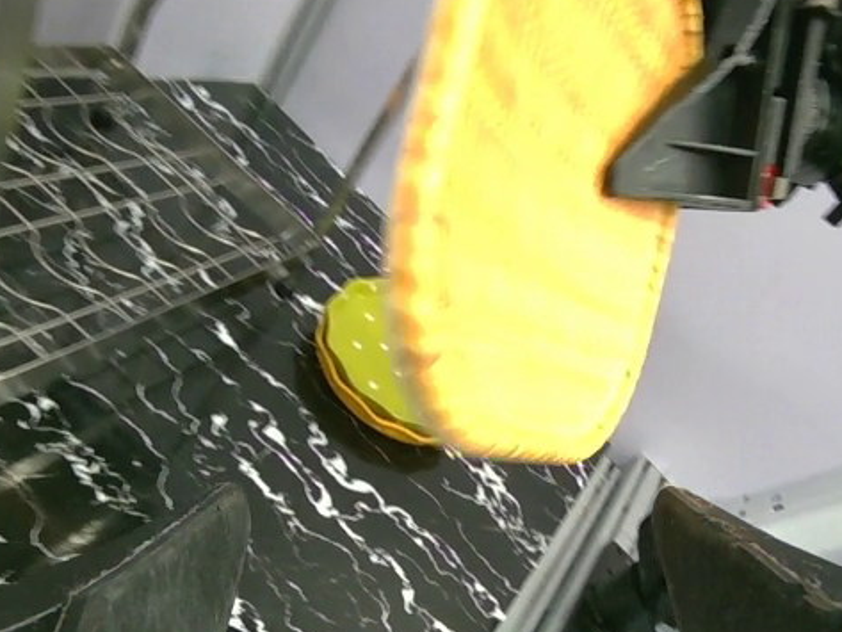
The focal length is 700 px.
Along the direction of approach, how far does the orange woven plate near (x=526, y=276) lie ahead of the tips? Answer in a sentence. Looking down the gripper's axis, the fingertips are behind the orange woven plate near (x=526, y=276) by 4.0 inches.
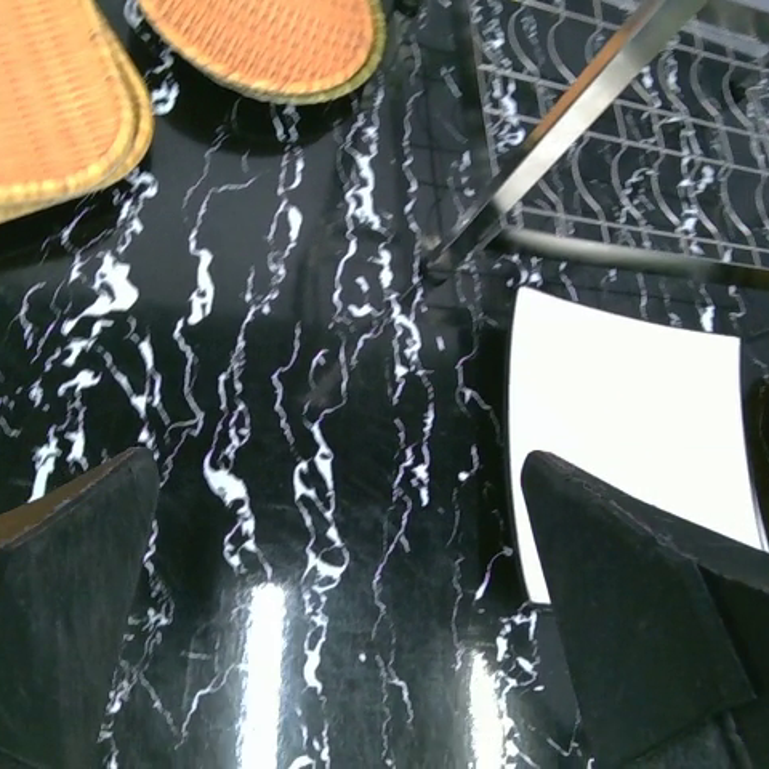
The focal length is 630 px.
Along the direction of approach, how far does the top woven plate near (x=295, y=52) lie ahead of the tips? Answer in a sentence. Looking down the gripper's axis, the fingertips are behind the top woven plate near (x=295, y=52) by 15.7 inches.
